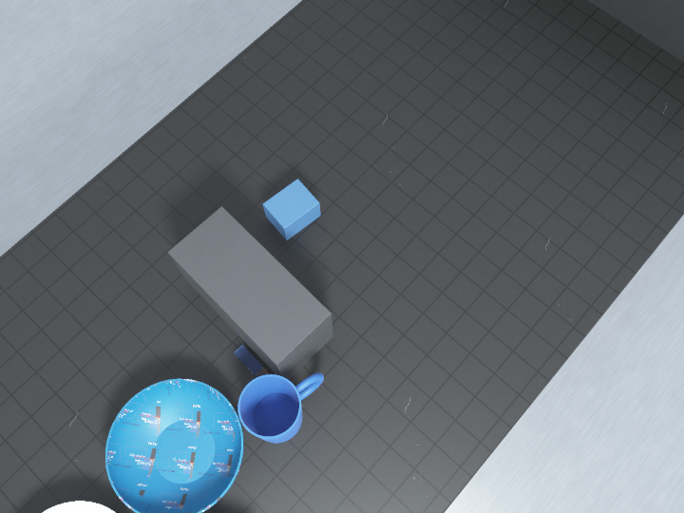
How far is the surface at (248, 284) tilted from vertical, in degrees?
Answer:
About 90°
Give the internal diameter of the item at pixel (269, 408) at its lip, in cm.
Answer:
About 7.2 centimetres
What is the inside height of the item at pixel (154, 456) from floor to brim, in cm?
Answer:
About 5.5 centimetres
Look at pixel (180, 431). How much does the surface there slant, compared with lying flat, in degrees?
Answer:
About 0°
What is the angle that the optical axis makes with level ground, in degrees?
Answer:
About 69°
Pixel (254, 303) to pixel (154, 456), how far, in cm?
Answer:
About 25.1 centimetres
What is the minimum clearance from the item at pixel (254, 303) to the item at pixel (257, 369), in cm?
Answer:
About 0.5 centimetres
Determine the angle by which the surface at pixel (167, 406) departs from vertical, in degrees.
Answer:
About 50°
